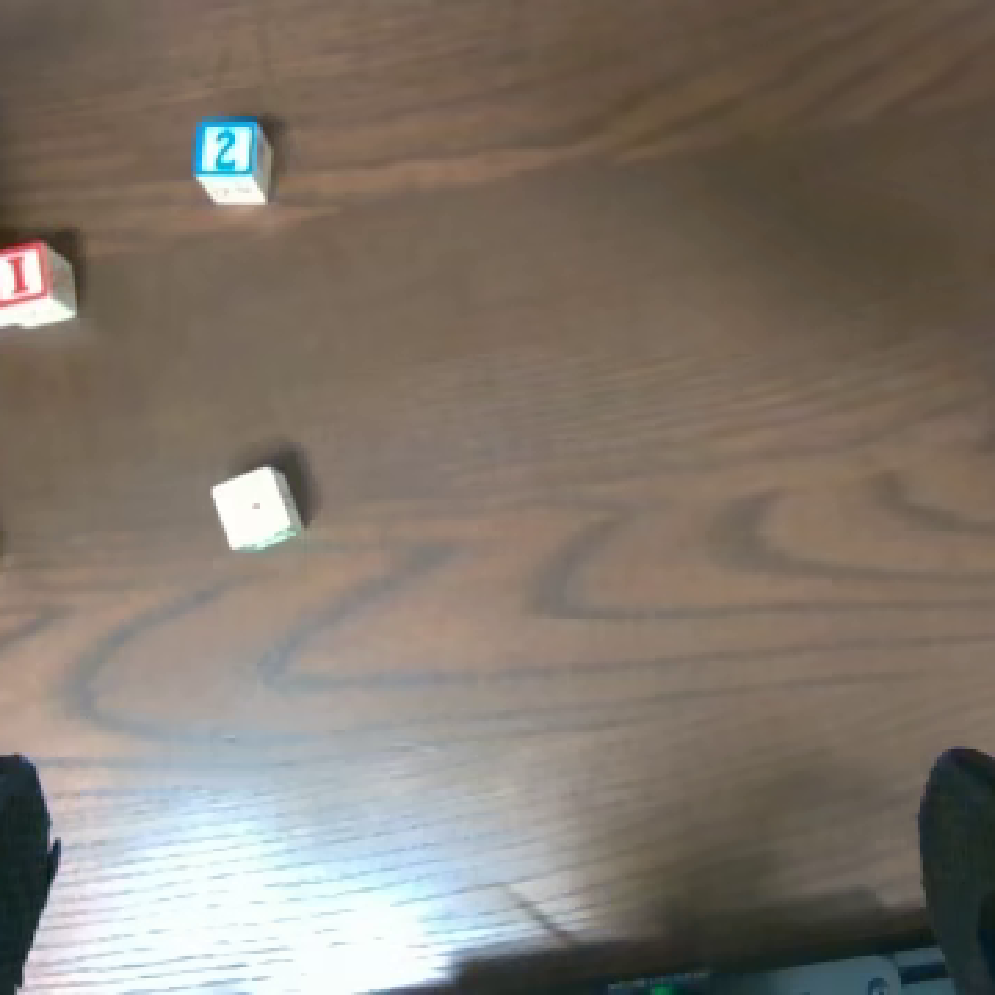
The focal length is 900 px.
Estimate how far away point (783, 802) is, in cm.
41.5
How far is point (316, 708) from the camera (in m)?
0.43
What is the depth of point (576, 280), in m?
0.45
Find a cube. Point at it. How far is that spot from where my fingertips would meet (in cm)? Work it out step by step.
Where the fingertips would meet: at (467, 823), depth ≈ 9.5 cm
Cube: at (230, 136), depth ≈ 44.0 cm
Ahead = object depth − fingertip depth = 44.0 − 9.5 = 34.5 cm
Right of the fingertips ≈ -11.7 cm
Down from the fingertips ≈ -21.0 cm
Distance = √(ahead² + right² + down²) = √(34.5² + (-11.7)² + (-21.0)²) = 42.0 cm
